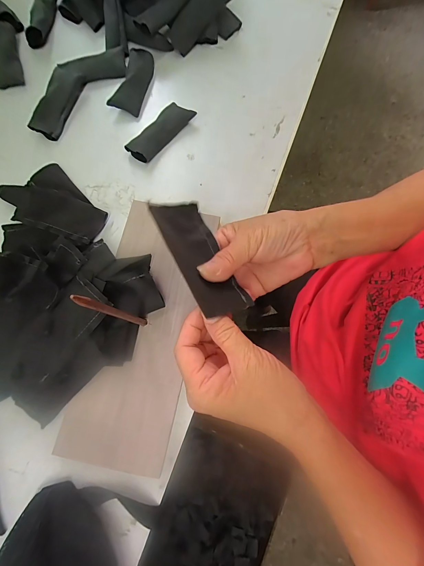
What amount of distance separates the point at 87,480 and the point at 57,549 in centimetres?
5.5

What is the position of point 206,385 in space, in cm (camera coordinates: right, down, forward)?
(-0.4, 6.9, 18.3)

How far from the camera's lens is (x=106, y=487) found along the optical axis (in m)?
0.30

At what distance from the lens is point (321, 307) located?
323 mm

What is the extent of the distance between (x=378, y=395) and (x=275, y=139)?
35.9cm

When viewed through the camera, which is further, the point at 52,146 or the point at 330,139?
the point at 330,139

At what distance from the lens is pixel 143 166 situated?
1.280 ft

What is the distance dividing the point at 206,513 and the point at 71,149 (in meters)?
0.81

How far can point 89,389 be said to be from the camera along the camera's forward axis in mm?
303

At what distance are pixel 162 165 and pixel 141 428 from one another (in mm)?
338

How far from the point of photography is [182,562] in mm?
656

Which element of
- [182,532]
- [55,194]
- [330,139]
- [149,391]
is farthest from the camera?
[330,139]

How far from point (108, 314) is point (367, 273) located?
29.3 centimetres

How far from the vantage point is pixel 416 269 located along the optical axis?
0.25m

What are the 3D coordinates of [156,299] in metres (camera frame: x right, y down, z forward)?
(-0.063, 0.019, 0.309)

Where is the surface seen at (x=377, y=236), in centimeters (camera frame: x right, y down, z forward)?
(15.2, -4.3, 24.9)

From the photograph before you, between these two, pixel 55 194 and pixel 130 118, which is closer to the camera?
pixel 55 194

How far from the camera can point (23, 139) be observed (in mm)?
400

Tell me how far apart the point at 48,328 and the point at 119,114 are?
0.33m

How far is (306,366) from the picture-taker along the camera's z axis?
11.97 inches

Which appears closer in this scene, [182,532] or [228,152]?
[228,152]

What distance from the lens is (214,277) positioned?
213 millimetres

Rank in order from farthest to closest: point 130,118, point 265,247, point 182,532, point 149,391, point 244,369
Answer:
point 182,532 → point 130,118 → point 149,391 → point 265,247 → point 244,369
